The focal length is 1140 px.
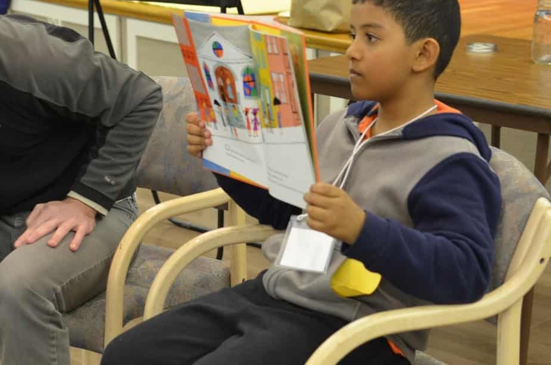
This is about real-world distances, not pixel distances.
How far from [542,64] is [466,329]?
0.68 meters

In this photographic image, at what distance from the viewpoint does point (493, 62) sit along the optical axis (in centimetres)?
281

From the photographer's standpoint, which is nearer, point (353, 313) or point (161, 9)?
point (353, 313)

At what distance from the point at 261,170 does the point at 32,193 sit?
24.6 inches

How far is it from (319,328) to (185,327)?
193mm

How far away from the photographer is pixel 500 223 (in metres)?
1.52

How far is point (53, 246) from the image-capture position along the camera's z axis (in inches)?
71.7

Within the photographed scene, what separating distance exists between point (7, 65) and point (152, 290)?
1.58 ft

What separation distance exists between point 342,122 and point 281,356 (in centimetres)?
38

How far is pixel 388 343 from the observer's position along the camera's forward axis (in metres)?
1.52

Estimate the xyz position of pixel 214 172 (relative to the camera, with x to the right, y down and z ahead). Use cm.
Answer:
(-9, -1, 161)

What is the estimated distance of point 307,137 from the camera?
4.49 feet

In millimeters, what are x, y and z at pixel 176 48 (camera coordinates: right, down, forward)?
(-358, -486, 4136)

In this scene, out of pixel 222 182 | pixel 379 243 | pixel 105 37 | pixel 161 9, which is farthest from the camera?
pixel 161 9

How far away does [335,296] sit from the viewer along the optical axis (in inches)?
60.4

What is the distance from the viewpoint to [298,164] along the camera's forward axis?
1.40 meters

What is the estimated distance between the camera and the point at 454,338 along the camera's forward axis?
282 cm

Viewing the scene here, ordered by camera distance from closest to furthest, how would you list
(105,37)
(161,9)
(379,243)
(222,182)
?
1. (379,243)
2. (222,182)
3. (105,37)
4. (161,9)

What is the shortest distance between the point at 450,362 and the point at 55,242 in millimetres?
1164

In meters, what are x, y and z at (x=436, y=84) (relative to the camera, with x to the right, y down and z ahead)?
(0.36, -0.22, 2.57)

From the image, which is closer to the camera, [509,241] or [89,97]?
[509,241]

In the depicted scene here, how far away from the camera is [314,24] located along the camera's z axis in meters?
3.54

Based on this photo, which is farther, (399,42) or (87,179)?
(87,179)
